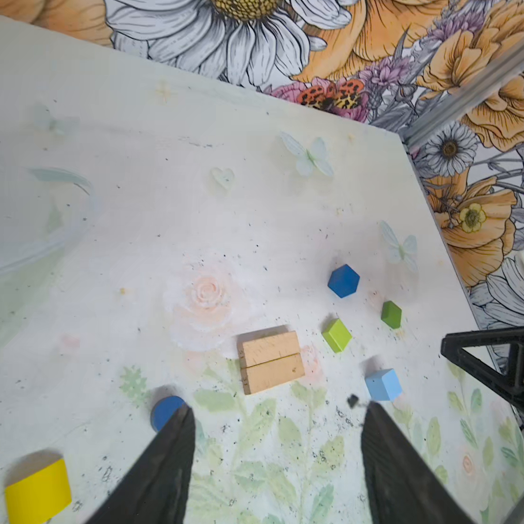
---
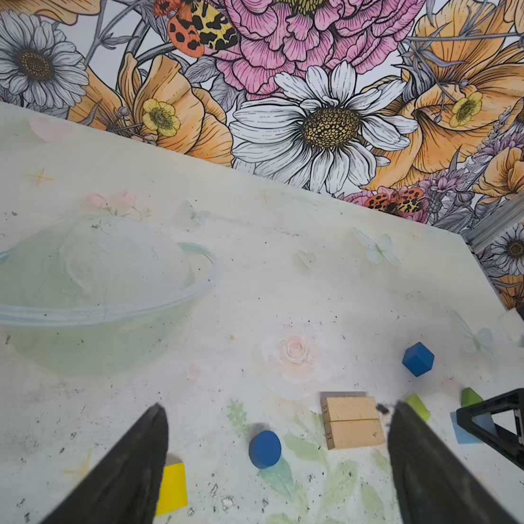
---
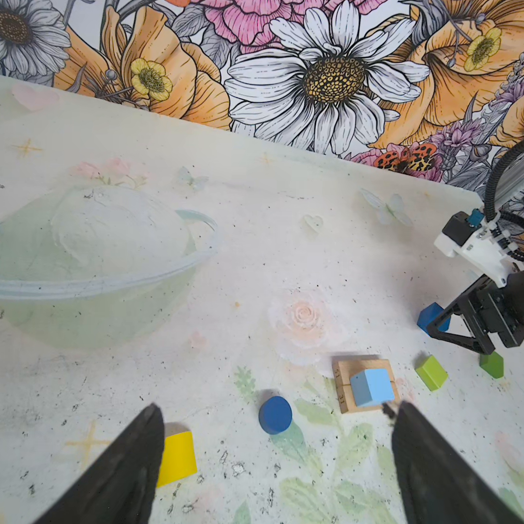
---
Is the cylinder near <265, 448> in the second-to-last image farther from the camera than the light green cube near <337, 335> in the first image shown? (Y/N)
N
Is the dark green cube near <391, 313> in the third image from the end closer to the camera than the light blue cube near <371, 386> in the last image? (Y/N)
N
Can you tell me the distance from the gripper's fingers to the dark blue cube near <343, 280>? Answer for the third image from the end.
37.0 cm
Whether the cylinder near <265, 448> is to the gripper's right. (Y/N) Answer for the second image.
N
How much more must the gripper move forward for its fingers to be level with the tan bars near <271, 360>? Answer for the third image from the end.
20.4 cm
